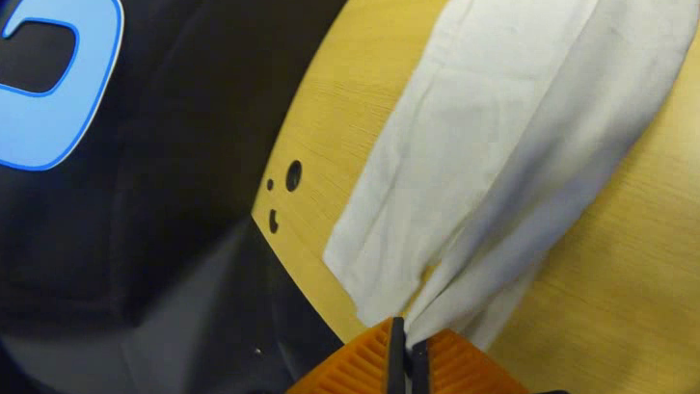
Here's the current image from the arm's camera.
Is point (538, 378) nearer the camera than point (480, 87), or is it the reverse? point (538, 378)
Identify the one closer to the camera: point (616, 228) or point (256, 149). point (616, 228)
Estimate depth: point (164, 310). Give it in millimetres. 484
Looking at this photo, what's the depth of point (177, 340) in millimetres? 483
